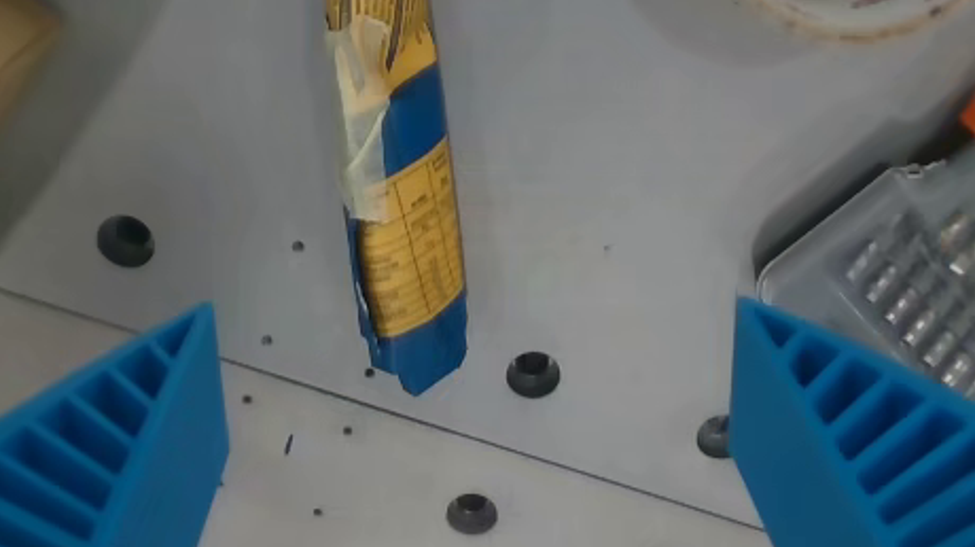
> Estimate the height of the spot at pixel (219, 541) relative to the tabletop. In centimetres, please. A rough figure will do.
Approx. 0 centimeters
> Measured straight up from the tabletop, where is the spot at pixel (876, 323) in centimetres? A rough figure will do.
Approx. 2 centimeters
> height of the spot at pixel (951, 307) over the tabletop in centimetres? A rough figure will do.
Approx. 2 centimeters
